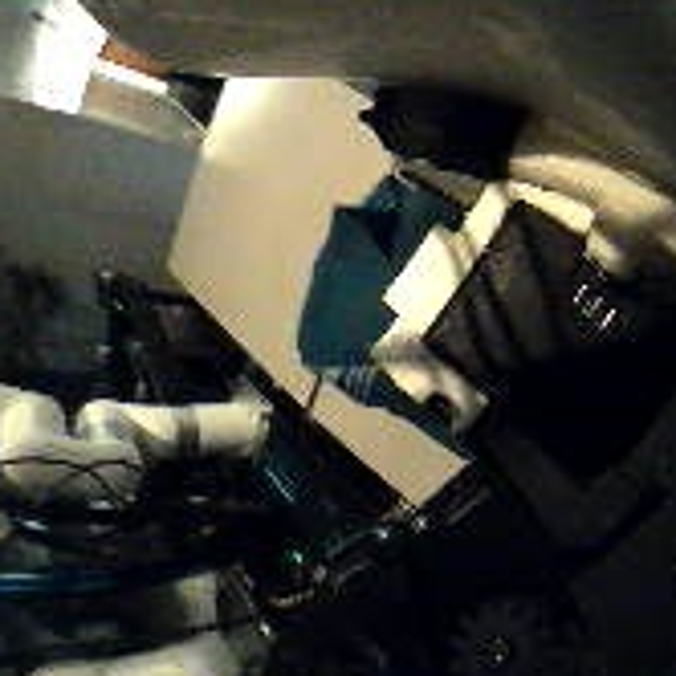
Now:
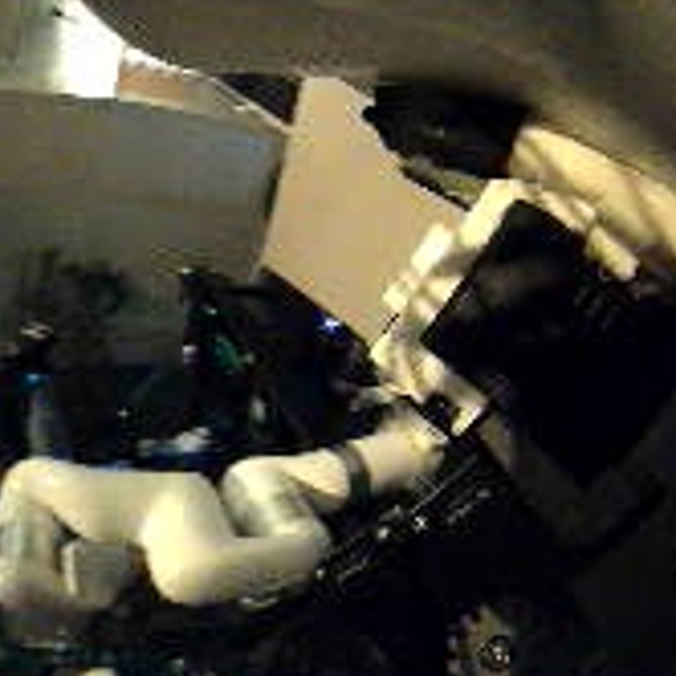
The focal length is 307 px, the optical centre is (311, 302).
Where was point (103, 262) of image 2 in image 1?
[41, 266]
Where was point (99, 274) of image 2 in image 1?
[36, 277]
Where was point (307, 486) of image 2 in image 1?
[141, 427]
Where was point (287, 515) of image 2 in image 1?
[111, 434]
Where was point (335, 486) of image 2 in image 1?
[166, 432]
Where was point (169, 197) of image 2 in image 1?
[108, 210]
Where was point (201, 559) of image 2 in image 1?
[34, 440]
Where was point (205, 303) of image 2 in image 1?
[115, 299]
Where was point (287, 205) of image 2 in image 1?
[195, 221]
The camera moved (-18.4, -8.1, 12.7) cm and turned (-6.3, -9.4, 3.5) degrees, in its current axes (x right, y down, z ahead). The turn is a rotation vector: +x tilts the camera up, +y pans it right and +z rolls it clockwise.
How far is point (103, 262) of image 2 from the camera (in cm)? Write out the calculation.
In image 1: (41, 266)
Lens distortion: too large to triangulate
Depth by eye ≈ 167.6 cm
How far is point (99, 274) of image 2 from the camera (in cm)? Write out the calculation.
In image 1: (36, 277)
Lens distortion: too large to triangulate
Depth by eye ≈ 171.0 cm
